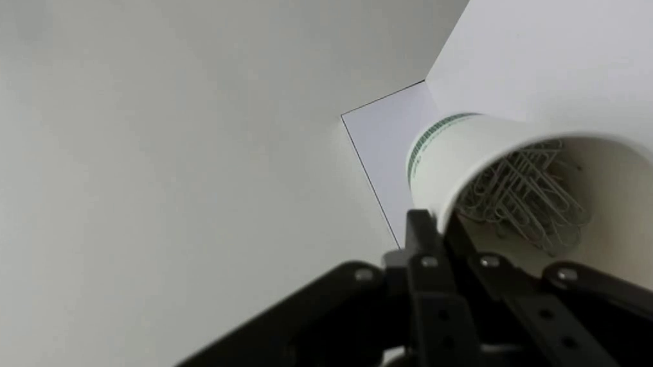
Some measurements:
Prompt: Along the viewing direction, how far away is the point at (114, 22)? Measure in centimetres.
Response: 54.0 centimetres

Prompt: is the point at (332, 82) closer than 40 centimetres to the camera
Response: no

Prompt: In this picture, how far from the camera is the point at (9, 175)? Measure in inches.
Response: 20.8 inches

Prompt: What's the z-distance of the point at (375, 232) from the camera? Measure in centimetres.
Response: 52.3 centimetres

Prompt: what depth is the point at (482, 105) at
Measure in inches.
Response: 14.8 inches

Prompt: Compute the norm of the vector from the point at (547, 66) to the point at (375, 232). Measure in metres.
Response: 0.291 metres

